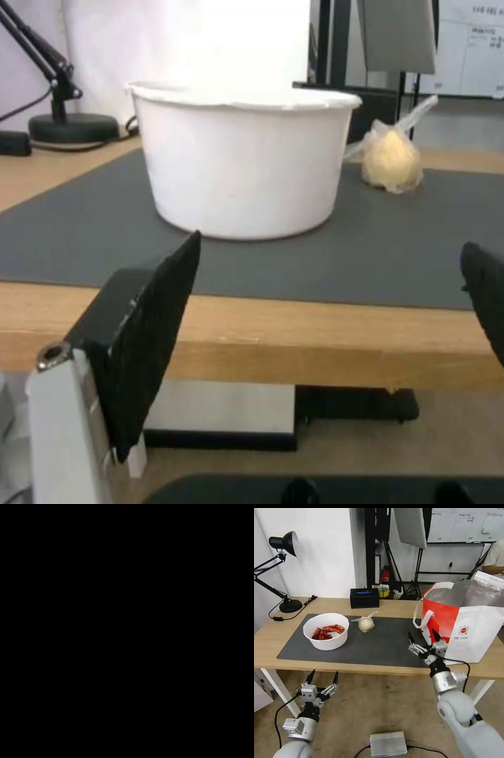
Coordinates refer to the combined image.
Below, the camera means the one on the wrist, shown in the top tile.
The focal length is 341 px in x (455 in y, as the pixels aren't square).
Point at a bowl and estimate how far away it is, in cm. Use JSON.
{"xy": [244, 164], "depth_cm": 27.8}
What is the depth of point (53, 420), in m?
0.067
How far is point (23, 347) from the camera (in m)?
0.205
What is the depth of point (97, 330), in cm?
8.6
